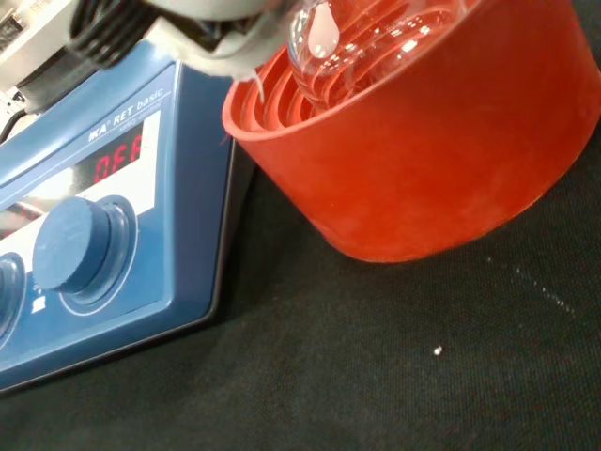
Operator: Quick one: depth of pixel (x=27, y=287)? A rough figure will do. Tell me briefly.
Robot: The z-distance from the camera to pixel (x=27, y=287) is 210 millimeters.
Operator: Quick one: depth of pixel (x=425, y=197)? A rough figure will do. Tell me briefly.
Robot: The z-distance from the camera to pixel (x=425, y=197) is 134 millimeters.
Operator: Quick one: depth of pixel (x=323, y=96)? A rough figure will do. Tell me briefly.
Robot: The z-distance from the camera to pixel (x=323, y=96) is 159 millimeters.
